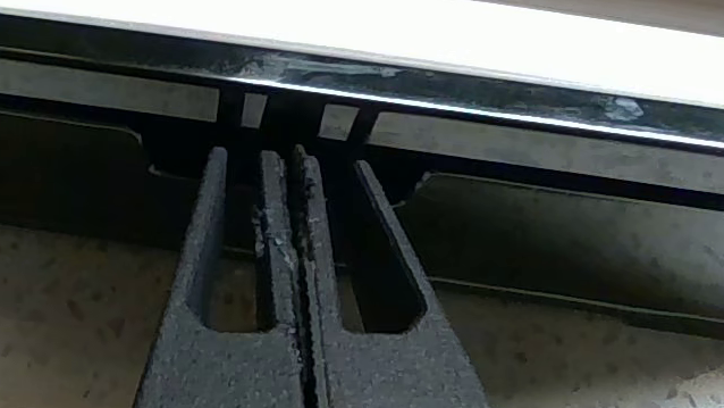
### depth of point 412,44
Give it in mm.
105 millimeters

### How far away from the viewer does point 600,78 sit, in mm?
108 millimeters

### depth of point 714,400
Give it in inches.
6.6 inches

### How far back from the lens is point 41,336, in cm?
14.2 centimeters

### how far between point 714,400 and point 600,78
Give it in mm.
89 millimeters

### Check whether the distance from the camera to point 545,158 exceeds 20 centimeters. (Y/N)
N

